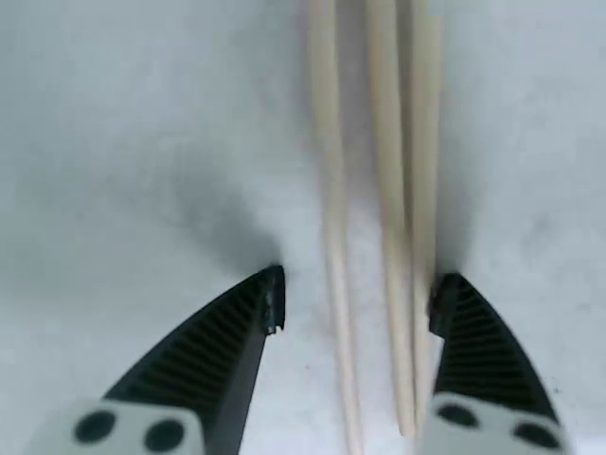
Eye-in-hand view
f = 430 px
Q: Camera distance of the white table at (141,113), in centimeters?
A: 10.4 cm
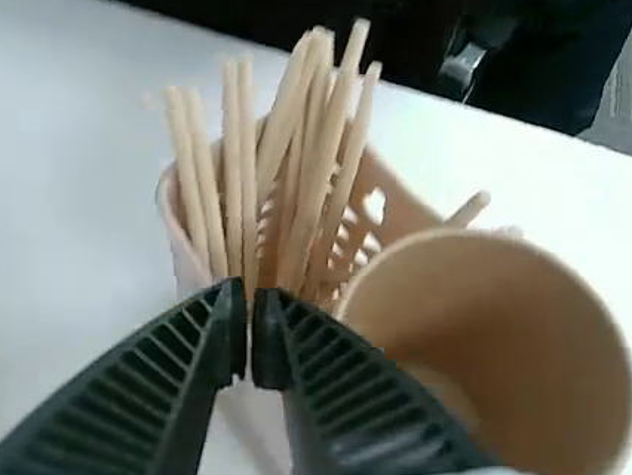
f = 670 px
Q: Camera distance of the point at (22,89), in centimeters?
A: 39.0 cm
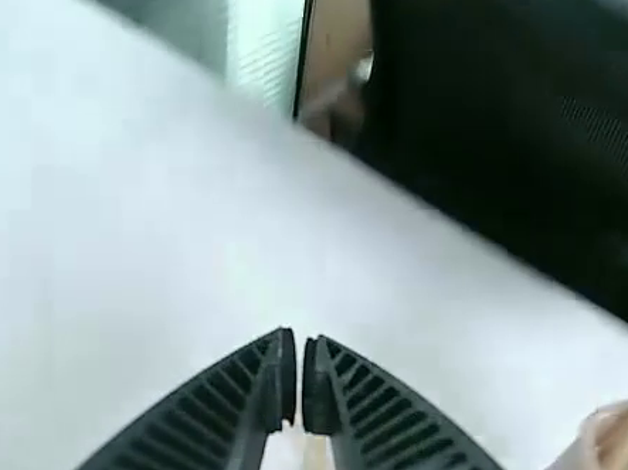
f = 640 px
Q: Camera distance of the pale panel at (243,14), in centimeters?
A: 100.8 cm
